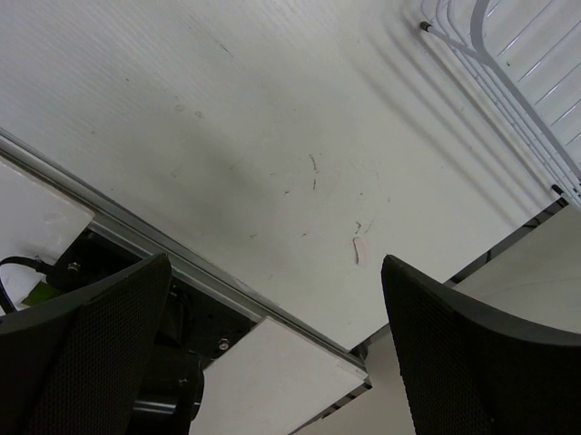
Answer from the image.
> Is the metal rail at pixel column 216, row 280 beyond where the jaws end up after a 23 centimeters advance along their pointing direction?
No
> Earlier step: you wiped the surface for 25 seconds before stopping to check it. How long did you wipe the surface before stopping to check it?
25 seconds.
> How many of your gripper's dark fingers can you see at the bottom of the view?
Two fingers.
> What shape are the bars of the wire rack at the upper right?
They are long, thin rods.
> sideways move needed to align with the metal rail at pixel column 216, row 280? Round it.
Left 7 centimeters
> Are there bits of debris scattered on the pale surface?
Yes, there are.
